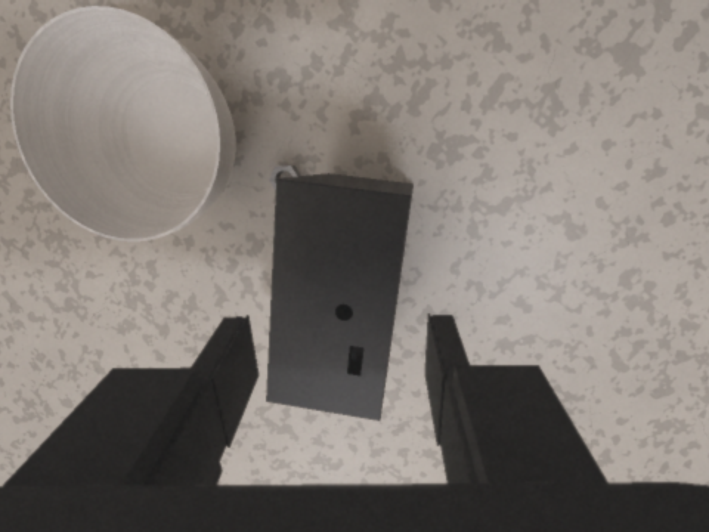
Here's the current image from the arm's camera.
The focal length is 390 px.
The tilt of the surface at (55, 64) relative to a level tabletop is 78 degrees.
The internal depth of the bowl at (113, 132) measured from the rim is 4.1 centimetres.
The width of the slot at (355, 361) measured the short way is 0.5 centimetres.
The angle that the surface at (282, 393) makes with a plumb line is 90 degrees.
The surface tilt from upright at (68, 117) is 20 degrees.
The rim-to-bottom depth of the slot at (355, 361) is 0.8 centimetres.
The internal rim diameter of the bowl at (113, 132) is 8.2 centimetres.
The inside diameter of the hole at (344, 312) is 0.6 centimetres.
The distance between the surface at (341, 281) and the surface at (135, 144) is 14.1 centimetres.
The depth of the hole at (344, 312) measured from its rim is 0.8 centimetres.
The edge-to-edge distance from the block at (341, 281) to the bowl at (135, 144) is 3.2 centimetres.
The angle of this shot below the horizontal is 73 degrees.
